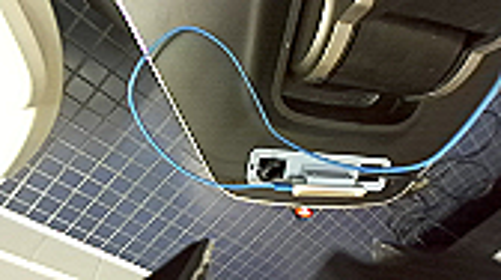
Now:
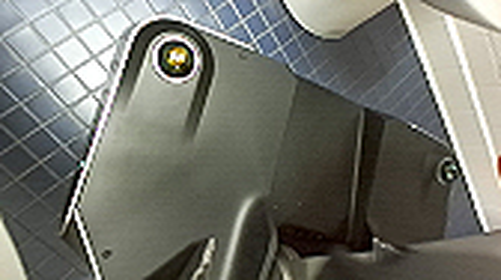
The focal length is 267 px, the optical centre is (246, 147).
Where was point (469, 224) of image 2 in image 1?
out of view
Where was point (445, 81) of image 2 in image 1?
out of view
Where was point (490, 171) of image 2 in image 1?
out of view
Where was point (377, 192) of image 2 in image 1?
out of view
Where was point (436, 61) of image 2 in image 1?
out of view
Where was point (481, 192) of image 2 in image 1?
out of view
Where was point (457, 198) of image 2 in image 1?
out of view
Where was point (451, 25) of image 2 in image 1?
out of view
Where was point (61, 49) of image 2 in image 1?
out of view
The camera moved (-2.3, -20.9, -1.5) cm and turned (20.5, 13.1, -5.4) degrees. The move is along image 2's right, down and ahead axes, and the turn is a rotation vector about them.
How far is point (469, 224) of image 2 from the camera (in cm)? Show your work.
Match in image 1: out of view, so can't triangulate
Depth by eye ≈ 112.3 cm
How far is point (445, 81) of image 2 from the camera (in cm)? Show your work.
Match in image 1: out of view, so can't triangulate
Depth by eye ≈ 87.3 cm
